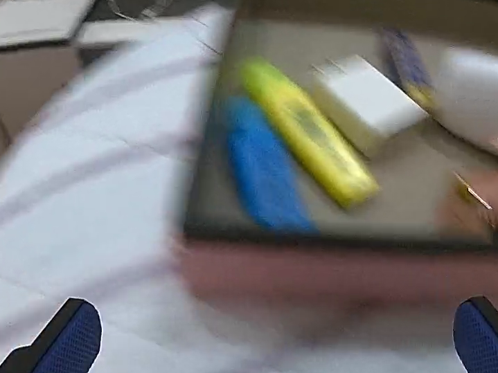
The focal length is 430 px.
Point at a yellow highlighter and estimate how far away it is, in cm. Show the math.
Pixel: (308, 130)
Opposite edges: (287, 147), (325, 115)
Size in pixels = sqrt((325 - 287)^2 + (147 - 115)^2) = 50 px
Actual size ≈ 2.8 cm
Distance = focal length * actual size / size in pixels = 430 * 2.8 / 50 = 24.1 cm
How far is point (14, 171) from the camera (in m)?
0.222
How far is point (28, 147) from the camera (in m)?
0.235
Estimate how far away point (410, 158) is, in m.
0.235
